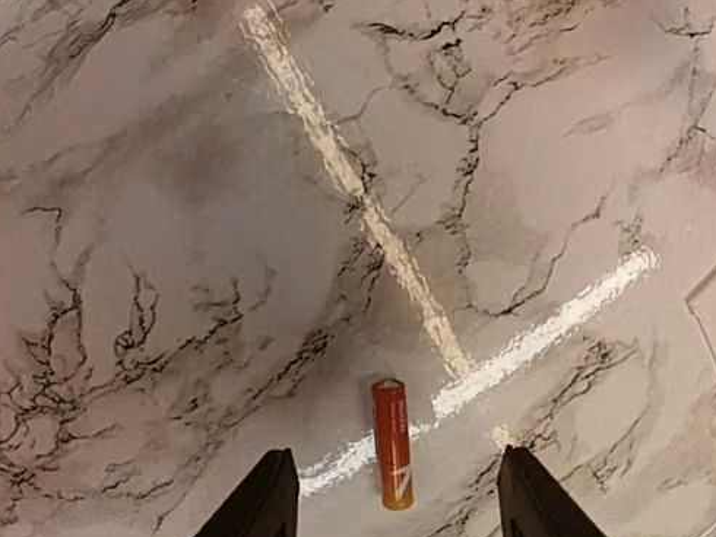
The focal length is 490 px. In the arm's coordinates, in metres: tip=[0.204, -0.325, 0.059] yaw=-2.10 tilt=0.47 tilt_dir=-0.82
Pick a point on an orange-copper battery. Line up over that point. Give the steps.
Orange-copper battery: at (392, 437)
Where the gripper would land: (376, 399)
Offset right in the image ≈ 0.004 m
Offset up in the image ≈ -0.014 m
Image right, in the arm's axes = (cos(yaw), sin(yaw)) = (cos(-2.10), sin(-2.10)) = (-0.505, -0.863)
Image up, in the arm's axes = (-sin(yaw), cos(yaw)) = (0.863, -0.505)
Move = offset right × image right + offset up × image up = 0.004 × (-0.505, -0.863) + (-0.014) × (0.863, -0.505) = (-0.014, 0.004) m
New position = tip + move = (0.204, -0.325) + (-0.014, 0.004) = (0.190, -0.321) m
Distance to move = √((-0.014)² + 0.004²) = 0.015 m
Lined up already (within 0.02 m)? 0.015 < 0.02, so yes
